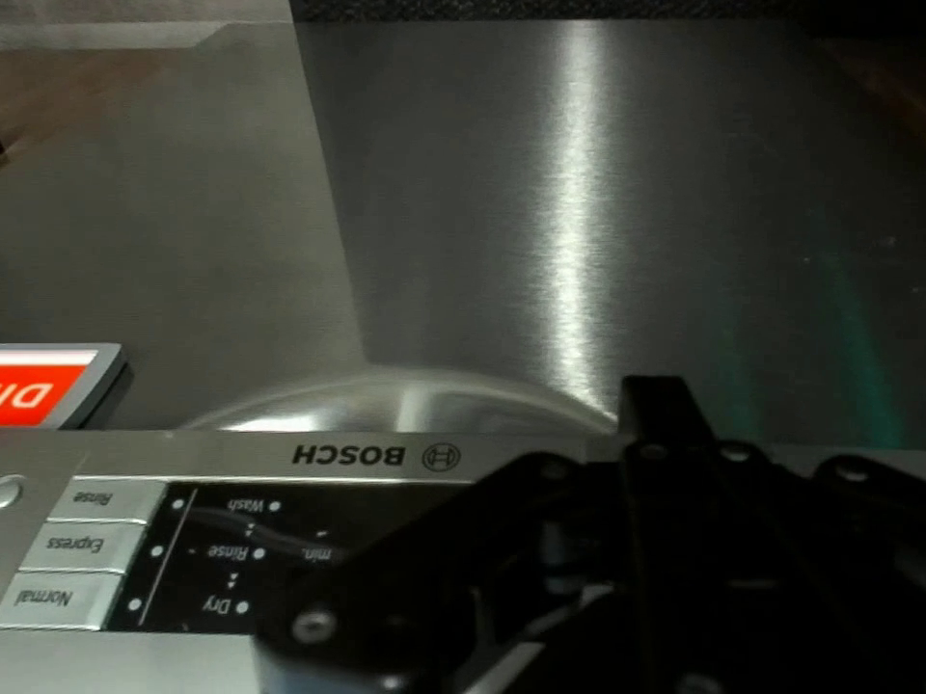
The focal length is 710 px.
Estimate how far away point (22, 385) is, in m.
0.255
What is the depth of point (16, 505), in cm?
20.3
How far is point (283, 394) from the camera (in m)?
0.261
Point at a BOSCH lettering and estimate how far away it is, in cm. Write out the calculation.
Position in the image: (321, 454)
Opposite edges: (293, 454), (404, 456)
Size in pixels = √((404 − 293)² + (456 − 454)²) = 111 px
Actual size ≈ 3.4 cm
Distance from the camera = focal length × actual size ÷ size in pixels = 710 × 3.4 ÷ 111 = 21.7 cm
